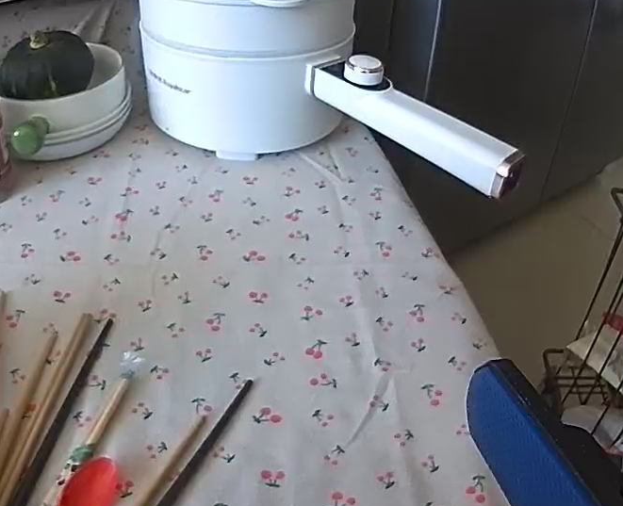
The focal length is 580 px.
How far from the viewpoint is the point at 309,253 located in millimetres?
482

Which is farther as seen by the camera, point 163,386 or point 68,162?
point 68,162

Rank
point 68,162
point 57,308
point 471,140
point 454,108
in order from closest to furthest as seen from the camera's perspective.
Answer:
point 57,308, point 471,140, point 68,162, point 454,108

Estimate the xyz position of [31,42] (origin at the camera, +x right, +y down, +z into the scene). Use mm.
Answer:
(-282, -213, 514)

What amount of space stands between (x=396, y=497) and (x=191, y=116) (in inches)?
15.49

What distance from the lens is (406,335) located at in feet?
1.367

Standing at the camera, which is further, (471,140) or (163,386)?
(471,140)

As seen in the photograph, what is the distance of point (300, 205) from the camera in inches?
20.81

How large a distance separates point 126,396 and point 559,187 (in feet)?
3.183

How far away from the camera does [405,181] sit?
2.475 feet

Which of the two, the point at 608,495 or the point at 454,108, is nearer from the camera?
the point at 608,495

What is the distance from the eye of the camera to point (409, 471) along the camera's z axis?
0.330 meters

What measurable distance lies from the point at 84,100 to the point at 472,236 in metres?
0.660

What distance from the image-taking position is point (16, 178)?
0.513m

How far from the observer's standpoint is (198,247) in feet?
1.551

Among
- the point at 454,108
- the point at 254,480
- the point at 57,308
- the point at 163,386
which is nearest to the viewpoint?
the point at 254,480

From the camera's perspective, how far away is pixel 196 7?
0.462 meters

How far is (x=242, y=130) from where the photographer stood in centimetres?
54.7

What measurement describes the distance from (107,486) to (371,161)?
0.415m

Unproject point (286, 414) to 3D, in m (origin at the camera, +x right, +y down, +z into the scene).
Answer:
(-0.014, 0.102, 0.357)

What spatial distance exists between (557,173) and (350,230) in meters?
0.695

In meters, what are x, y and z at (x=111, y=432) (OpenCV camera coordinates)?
(-0.119, 0.112, 0.331)

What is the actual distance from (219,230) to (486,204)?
559mm
